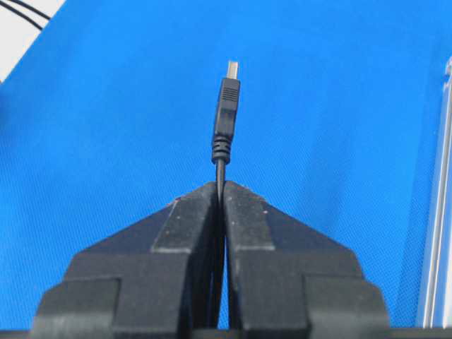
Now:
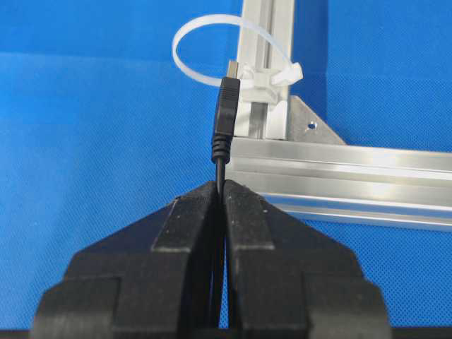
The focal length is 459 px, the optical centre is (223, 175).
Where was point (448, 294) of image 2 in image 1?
out of view
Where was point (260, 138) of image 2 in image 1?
out of view
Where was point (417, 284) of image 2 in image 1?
out of view
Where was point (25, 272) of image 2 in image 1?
out of view
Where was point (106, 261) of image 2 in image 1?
on the gripper
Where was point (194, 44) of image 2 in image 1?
out of view
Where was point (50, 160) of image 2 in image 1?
out of view
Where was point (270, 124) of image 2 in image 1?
out of view
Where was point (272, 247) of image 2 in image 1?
on the gripper
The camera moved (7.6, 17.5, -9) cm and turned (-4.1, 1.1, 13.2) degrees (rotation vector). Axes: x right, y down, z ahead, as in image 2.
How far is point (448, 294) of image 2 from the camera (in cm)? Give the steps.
Match in image 1: out of view, so can't triangulate
Depth ≈ 20.9 cm
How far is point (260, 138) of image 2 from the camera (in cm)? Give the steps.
Match in image 1: out of view, so can't triangulate
Depth ≈ 22.5 cm
